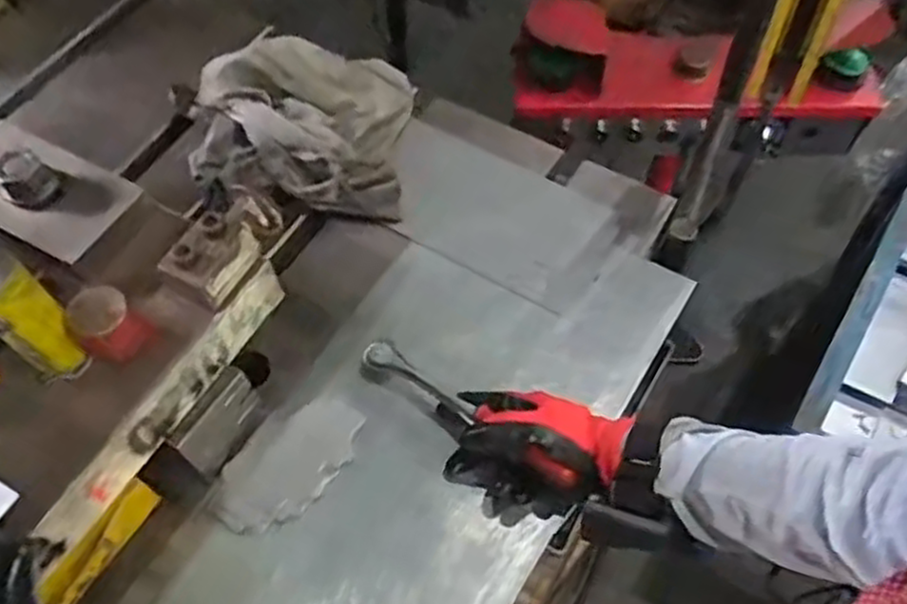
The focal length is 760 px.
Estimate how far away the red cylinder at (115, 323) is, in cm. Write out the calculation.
Edge pixels: (78, 292), (135, 356)
Physical span ≈ 6.0 cm
Span in the image = √((135 − 78)² + (356 − 292)²) = 86 px
Distance from the camera = focal length × physical span ÷ span in the image = 760 × 6.0 ÷ 86 = 53.0 cm
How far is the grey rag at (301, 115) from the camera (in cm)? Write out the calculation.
Edge pixels: (195, 97), (401, 137)
Physical span ≈ 21.1 cm
Span in the image = √((401 − 195)² + (137 − 97)²) = 210 px
Distance from the camera = focal length × physical span ÷ span in the image = 760 × 21.1 ÷ 210 = 76.4 cm
